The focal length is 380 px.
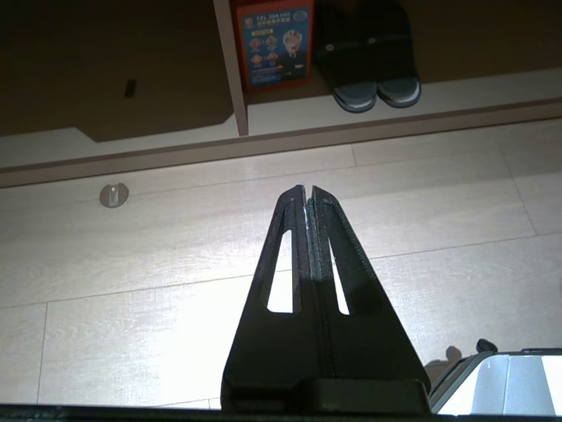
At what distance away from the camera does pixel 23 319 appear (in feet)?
2.214

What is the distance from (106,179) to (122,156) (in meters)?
0.082

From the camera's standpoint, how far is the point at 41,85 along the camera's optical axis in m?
0.782

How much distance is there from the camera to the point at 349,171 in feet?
2.572

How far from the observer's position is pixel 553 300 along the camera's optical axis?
0.684 meters

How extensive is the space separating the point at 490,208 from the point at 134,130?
2.336 ft

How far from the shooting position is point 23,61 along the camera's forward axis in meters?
0.806

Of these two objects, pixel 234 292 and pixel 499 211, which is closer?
pixel 234 292

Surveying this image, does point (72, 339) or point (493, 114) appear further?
point (493, 114)

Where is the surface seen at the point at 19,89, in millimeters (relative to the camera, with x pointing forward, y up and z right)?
(779, 252, -543)

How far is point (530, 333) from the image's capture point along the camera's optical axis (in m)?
0.660

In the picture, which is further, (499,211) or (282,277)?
(499,211)

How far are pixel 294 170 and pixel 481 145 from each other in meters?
0.394

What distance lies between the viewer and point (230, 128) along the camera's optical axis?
741 millimetres

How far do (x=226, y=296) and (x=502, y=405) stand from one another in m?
0.441

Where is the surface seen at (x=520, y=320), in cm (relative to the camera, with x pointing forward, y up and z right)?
(67.0, -19.1, 41.8)

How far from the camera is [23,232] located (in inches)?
29.01

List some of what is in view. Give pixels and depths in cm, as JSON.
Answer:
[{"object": "shoe shelf", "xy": [512, 88], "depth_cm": 77.0}]
